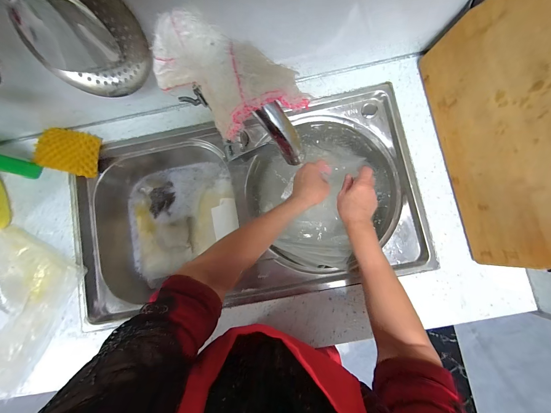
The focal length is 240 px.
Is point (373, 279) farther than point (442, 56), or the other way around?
point (442, 56)

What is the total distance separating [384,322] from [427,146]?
36.9 cm

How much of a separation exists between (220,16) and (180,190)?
433 millimetres

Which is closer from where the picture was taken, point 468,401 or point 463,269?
point 463,269

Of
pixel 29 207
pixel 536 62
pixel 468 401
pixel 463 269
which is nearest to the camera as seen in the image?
pixel 536 62

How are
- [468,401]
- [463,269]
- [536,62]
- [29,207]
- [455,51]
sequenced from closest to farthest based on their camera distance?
1. [536,62]
2. [455,51]
3. [463,269]
4. [29,207]
5. [468,401]

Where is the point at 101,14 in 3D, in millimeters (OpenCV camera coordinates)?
(-217, -240, 303)

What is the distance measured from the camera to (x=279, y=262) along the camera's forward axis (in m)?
0.537

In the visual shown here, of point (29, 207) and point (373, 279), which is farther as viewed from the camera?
point (29, 207)

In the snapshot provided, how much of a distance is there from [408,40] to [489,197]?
1.239ft

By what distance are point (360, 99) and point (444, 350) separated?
123.4 centimetres

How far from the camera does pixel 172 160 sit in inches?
27.91

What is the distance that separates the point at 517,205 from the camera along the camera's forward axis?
0.387 metres

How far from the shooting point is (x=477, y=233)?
0.458 m

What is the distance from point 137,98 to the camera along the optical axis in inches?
20.44

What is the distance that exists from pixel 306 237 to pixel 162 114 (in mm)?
430

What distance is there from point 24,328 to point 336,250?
643 millimetres

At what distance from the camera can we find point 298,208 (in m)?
0.449

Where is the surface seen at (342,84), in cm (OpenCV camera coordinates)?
(15.0, -27.2, 54.0)

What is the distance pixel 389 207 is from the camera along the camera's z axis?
542 millimetres

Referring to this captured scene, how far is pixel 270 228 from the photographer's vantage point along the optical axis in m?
0.430

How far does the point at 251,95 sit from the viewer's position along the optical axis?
18.3 cm

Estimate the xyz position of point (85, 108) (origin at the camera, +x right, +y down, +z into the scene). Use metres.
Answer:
(-0.402, -0.207, 0.513)
